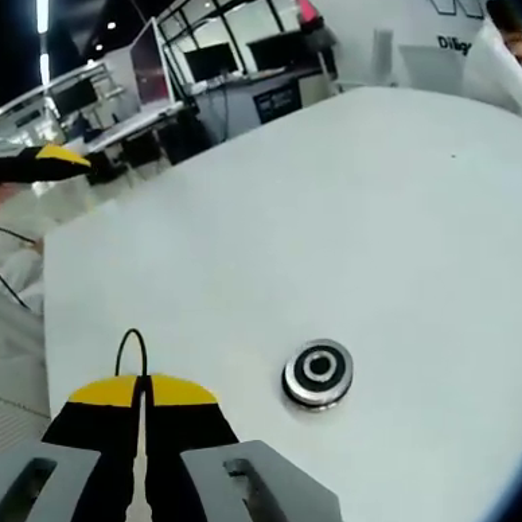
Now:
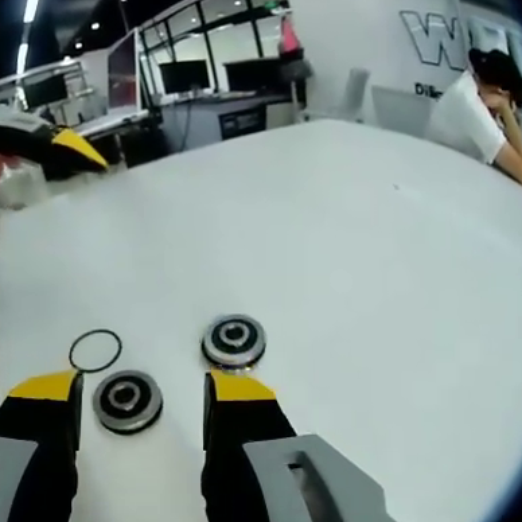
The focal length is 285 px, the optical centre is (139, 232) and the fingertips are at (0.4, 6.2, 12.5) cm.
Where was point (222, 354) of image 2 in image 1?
[306, 392]
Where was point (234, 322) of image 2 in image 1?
[319, 350]
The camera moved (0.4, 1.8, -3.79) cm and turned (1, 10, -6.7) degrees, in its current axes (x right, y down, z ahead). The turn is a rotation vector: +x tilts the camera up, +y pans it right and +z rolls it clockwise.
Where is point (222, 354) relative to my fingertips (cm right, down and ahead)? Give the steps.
Same point in image 1: (306, 392)
Lens distortion: too large to triangulate
Estimated depth: about 16.4 cm
Right of the camera: about 5.3 cm
Down from the camera: about 7.8 cm
Offset = (right, down, depth) - fingertips = (5.3, 7.8, 16.4) - (0.4, 6.2, 12.5) = (4.9, 1.6, 3.9) cm
Between the fingers? no
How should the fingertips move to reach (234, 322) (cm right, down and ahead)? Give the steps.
Same point in image 1: (319, 350)
Lens distortion: too large to triangulate
Estimated depth: about 18.4 cm
Right of the camera: about 6.7 cm
Down from the camera: about 6.3 cm
Offset = (right, down, depth) - fingertips = (6.7, 6.3, 18.4) - (0.4, 6.2, 12.5) = (6.3, 0.1, 5.9) cm
Between the fingers? no
